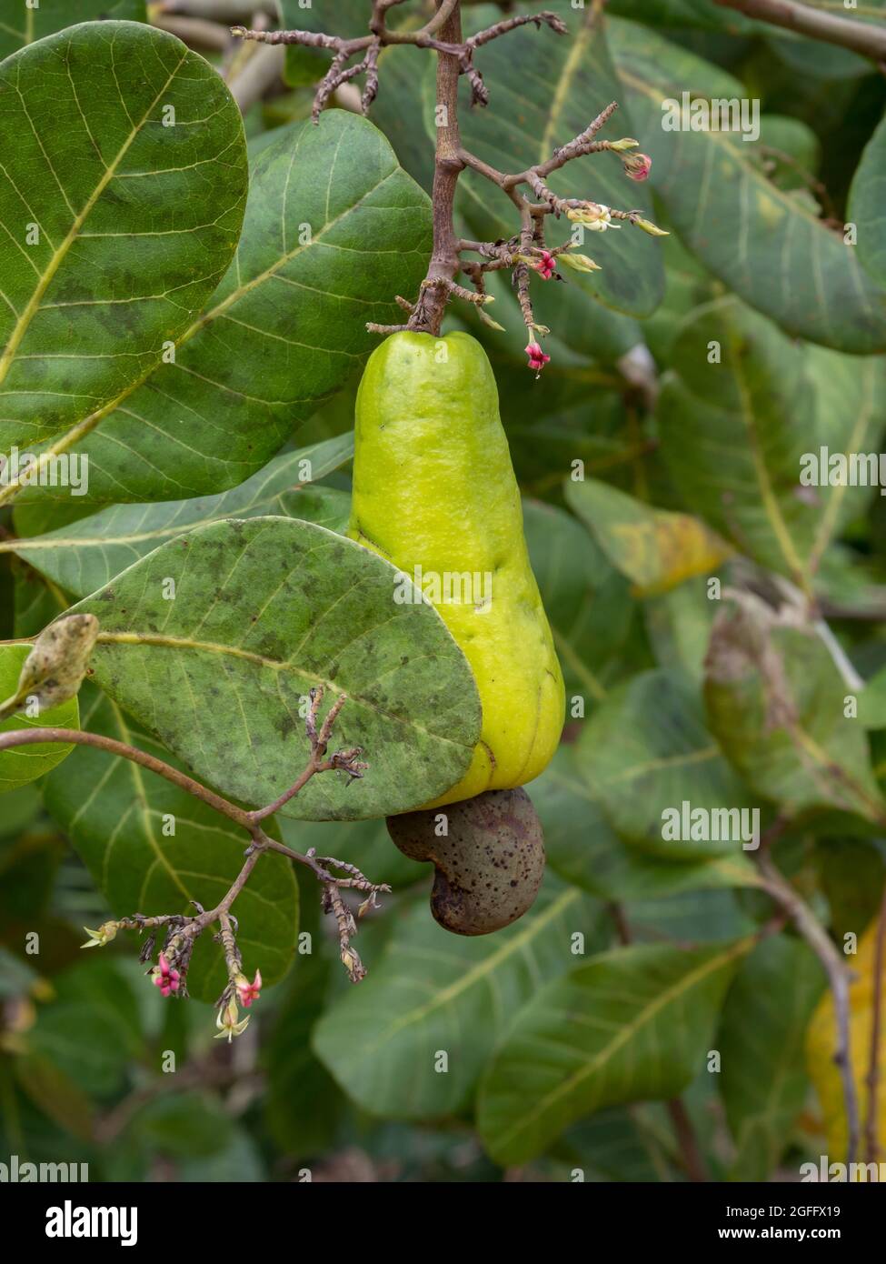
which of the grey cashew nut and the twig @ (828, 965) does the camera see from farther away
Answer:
the twig
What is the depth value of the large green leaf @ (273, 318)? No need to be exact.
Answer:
37 centimetres
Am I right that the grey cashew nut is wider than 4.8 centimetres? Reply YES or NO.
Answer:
NO
